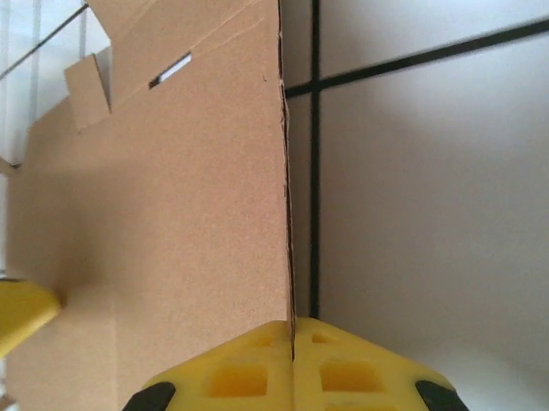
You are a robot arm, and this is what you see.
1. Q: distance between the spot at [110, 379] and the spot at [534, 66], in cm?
23.6 cm
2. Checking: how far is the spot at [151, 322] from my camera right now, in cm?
18.7 cm
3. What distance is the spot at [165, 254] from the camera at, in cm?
18.1 cm
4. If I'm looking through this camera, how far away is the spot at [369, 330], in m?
0.114 m
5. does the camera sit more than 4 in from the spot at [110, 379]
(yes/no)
Yes
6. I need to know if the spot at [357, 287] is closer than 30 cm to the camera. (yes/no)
Yes
